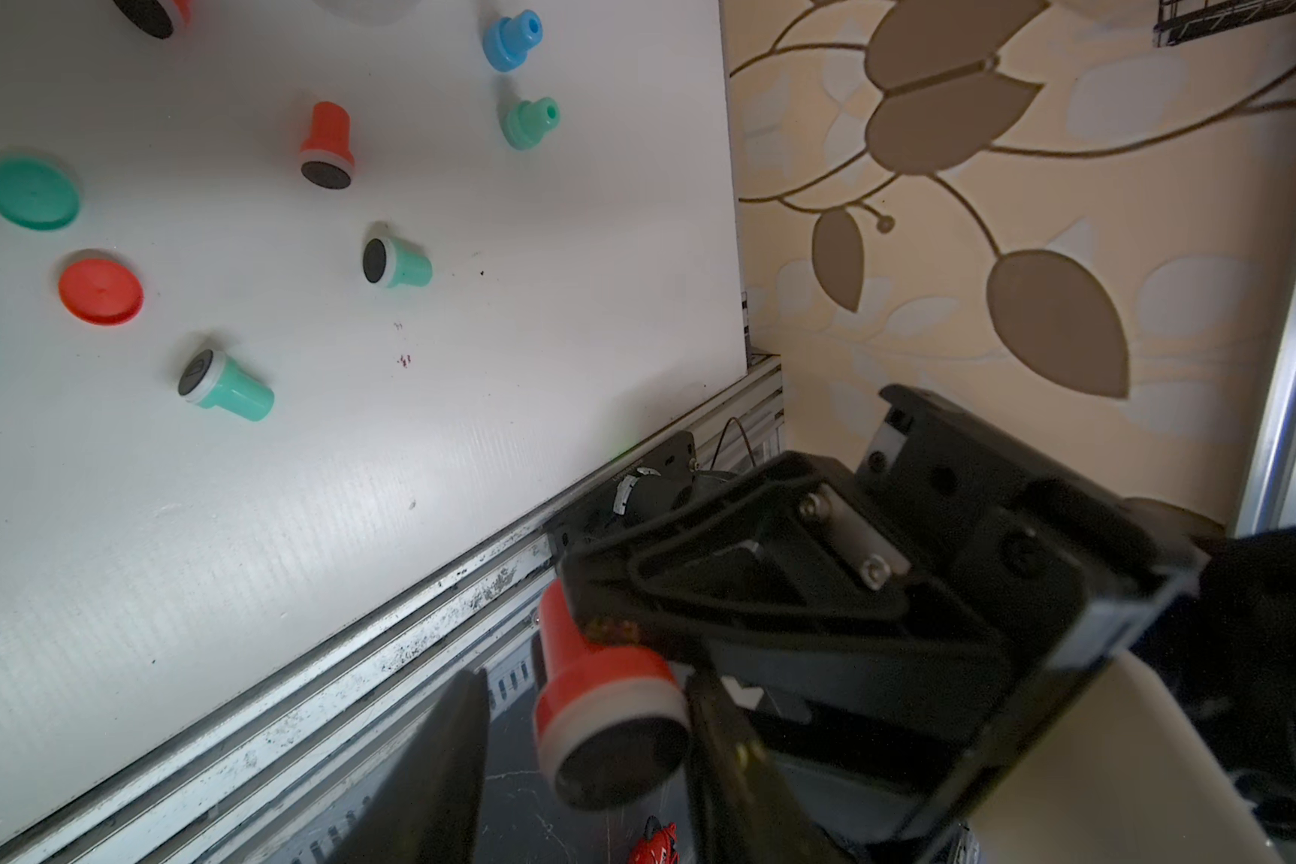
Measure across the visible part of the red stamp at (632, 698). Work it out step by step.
Physical size ~ 2.5 cm
Opposite edges: (539, 693), (685, 702)
Size in pixels = sqrt((685 - 539)**2 + (702 - 693)**2) = 146 px
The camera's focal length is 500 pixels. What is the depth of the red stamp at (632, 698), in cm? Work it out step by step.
Distance = focal length * physical size / size in pixels = 500 * 2.5 / 146 = 8.6 cm
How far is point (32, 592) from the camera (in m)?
0.21
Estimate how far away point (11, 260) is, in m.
0.20
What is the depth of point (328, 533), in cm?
29.5
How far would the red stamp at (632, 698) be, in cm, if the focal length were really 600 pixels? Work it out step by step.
Distance = focal length * physical size / size in pixels = 600 * 2.5 / 146 = 10.3 cm
